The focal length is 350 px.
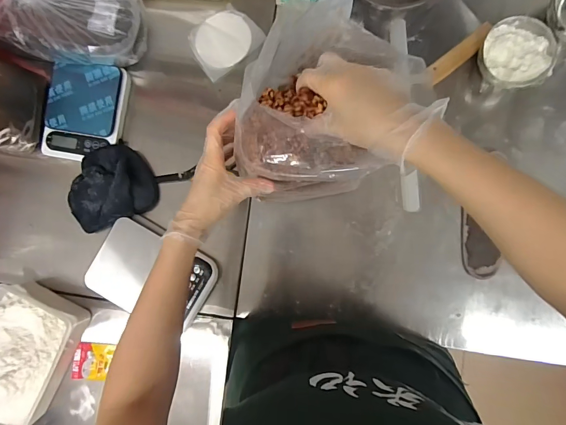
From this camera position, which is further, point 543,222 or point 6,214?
point 6,214

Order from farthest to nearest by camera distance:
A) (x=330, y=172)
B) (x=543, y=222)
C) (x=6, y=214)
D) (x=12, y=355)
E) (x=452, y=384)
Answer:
(x=6, y=214), (x=12, y=355), (x=452, y=384), (x=330, y=172), (x=543, y=222)

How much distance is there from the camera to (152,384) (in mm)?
364

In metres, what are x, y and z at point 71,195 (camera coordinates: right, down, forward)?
(-0.368, -0.030, 0.588)

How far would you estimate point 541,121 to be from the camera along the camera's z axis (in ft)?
2.08

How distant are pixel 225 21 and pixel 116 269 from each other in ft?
1.56

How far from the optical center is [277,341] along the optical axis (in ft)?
1.58

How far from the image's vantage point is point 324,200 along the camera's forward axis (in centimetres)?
62.4

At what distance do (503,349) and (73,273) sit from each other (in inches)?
30.05

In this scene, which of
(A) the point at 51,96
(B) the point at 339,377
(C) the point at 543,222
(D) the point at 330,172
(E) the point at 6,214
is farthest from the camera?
(E) the point at 6,214

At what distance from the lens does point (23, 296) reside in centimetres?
55.3

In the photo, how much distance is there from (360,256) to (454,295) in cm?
17.1

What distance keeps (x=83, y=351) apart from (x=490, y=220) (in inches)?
25.63

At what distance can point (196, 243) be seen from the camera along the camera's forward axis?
0.41m

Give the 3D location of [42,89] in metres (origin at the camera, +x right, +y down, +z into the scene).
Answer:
(-0.430, -0.220, 0.600)

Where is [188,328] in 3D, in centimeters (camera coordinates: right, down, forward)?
(-16.6, 20.3, 60.3)

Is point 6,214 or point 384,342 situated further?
point 6,214

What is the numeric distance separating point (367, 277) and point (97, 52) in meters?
0.59

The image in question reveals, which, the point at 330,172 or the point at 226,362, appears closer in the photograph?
the point at 330,172

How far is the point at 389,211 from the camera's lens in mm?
620

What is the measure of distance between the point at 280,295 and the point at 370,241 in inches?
7.26

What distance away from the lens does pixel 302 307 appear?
62.2cm

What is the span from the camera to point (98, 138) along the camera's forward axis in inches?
23.69
